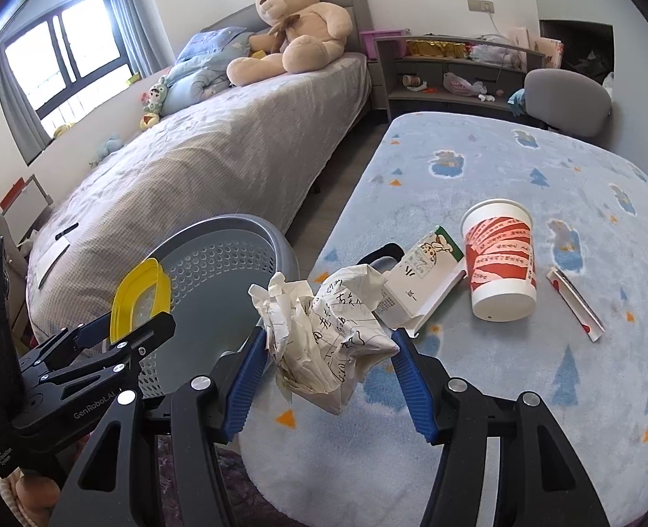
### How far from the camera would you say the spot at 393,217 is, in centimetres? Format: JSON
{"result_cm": 29.2}

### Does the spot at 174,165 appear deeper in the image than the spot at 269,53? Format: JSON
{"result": false}

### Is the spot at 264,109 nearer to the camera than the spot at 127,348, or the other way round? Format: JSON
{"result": "spot at 127,348"}

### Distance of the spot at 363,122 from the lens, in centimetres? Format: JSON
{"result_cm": 156.8}

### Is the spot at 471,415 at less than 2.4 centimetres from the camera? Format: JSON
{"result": false}

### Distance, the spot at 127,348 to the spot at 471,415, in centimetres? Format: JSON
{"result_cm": 15.8}

